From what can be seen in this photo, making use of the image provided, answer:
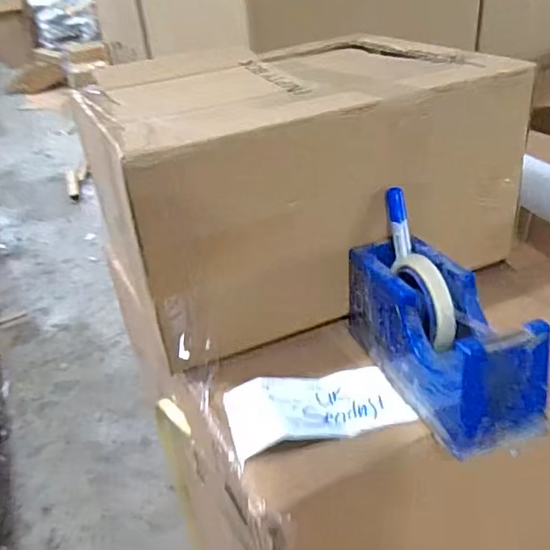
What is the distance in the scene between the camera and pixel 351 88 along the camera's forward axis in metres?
0.56

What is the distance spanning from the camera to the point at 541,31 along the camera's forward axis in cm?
136.1

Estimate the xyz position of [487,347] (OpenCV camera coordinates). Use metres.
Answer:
(0.147, 0.050, 0.387)

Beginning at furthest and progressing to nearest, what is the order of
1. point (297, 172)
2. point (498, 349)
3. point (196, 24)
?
point (196, 24), point (297, 172), point (498, 349)

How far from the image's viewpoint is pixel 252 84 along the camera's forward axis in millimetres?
599

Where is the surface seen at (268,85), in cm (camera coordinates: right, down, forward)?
(-0.7, -20.4, 59.2)

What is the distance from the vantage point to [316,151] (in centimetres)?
49.9

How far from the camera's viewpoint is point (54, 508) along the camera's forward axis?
70.32 inches

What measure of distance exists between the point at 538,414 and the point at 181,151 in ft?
1.12

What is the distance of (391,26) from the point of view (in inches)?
45.98

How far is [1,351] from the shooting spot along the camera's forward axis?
8.582 ft

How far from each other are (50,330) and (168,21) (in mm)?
1774

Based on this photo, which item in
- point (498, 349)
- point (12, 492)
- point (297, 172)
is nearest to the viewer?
point (498, 349)

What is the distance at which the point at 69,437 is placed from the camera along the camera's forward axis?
2.21m

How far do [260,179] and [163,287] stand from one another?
0.424 feet

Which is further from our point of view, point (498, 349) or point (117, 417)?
point (117, 417)

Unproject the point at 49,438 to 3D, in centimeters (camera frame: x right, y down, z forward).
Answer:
(-91.0, 65.9, 219.3)

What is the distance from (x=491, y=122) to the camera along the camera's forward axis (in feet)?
1.82

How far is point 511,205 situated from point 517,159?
0.05 m

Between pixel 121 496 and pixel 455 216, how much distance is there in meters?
1.64

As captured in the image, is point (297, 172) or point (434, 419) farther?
point (297, 172)

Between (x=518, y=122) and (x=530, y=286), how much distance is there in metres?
0.18

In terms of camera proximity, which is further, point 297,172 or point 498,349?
point 297,172
